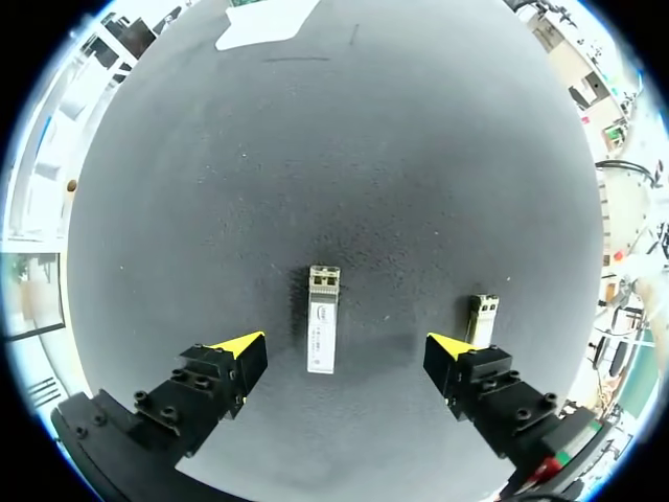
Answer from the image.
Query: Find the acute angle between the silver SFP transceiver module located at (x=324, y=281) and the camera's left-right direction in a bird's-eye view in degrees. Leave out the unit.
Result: 86
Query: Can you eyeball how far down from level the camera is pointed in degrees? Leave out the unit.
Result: 88
